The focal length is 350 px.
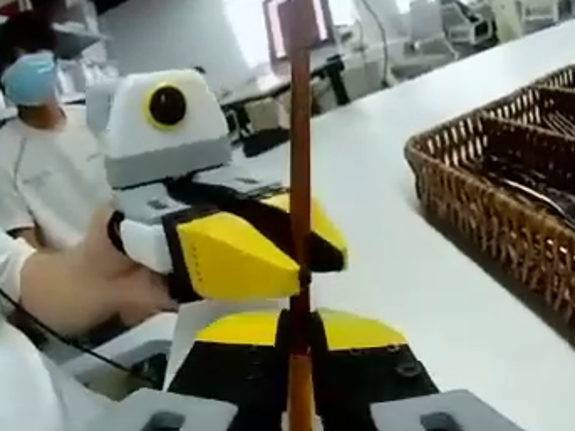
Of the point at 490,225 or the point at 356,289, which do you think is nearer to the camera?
the point at 490,225

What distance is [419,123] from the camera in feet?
1.54

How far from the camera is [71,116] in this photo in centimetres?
76.5

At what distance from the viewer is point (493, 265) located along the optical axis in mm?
190

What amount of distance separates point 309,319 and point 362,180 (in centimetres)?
28.3

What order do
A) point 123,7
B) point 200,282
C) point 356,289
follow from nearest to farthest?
point 200,282
point 356,289
point 123,7

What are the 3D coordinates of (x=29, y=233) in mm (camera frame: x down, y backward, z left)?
(64, -627, 561)

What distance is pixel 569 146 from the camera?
0.17 m

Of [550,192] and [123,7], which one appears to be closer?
[550,192]

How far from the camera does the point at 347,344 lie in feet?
0.30

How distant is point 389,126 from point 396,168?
0.16 metres

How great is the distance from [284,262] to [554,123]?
0.30 metres

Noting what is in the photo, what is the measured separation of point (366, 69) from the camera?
211.2 centimetres

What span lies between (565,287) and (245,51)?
3.85m

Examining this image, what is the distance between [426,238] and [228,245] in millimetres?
174

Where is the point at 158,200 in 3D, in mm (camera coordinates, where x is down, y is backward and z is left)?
(-6, -166, 63)

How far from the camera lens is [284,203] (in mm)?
167

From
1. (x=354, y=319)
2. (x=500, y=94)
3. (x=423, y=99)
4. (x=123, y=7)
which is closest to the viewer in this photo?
(x=354, y=319)

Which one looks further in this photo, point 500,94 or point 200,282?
point 500,94

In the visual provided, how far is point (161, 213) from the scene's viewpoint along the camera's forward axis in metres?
0.15

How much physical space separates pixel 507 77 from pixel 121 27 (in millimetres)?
4095

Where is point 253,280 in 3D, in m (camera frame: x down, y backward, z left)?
(0.022, -0.119, 0.011)

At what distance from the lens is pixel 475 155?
0.29m
